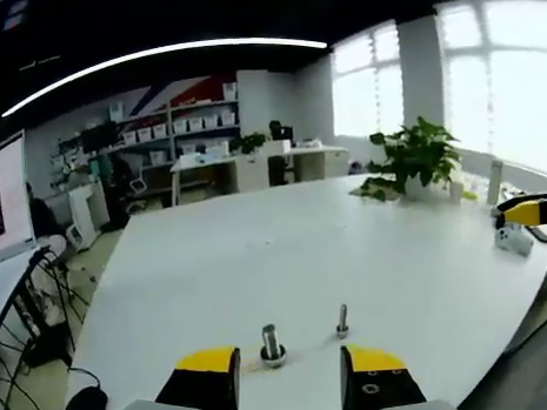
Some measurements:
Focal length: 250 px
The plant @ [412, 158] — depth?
32.1 in.
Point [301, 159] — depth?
156.4 in.
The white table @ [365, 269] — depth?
19.3 in.
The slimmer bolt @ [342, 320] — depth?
12.6 in.
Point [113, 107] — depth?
165.0 in.
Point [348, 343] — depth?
12.1 in.
